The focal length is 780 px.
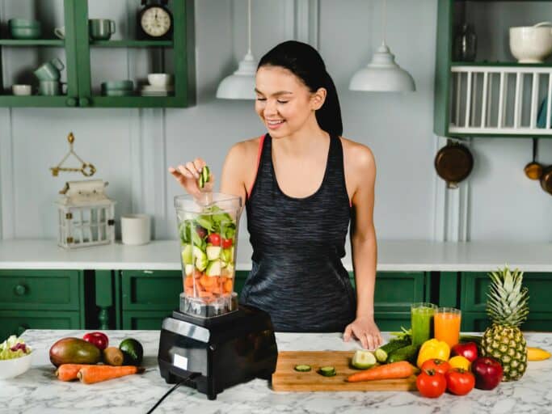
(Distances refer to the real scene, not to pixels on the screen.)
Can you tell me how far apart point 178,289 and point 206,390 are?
1750mm

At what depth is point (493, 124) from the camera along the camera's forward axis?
13.1 feet

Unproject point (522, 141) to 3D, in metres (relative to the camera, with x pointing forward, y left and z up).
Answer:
(4.05, -1.29, 0.34)

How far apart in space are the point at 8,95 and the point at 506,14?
2.50 m

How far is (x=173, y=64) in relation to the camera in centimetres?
398

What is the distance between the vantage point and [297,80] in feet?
7.46

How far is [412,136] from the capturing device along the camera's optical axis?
4040mm

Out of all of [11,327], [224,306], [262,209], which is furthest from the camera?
[11,327]

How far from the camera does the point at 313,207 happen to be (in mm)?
2460

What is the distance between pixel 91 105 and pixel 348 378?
2.25 metres

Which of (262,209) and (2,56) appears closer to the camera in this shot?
(262,209)

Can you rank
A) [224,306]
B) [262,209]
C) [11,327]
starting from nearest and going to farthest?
[224,306] < [262,209] < [11,327]

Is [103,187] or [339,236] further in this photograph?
[103,187]

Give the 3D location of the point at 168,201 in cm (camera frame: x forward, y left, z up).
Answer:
(410, 57, 3)

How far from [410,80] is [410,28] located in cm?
49

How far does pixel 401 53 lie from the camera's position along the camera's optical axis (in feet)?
13.0

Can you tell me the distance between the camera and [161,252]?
378cm

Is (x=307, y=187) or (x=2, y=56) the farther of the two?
(x=2, y=56)

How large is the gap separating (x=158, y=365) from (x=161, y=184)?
2.10 m

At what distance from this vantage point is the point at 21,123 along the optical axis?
4.05 m

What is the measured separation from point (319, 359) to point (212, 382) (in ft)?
1.14

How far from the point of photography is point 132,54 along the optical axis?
3968mm

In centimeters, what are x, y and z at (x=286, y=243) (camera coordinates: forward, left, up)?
(247, -3, -12)
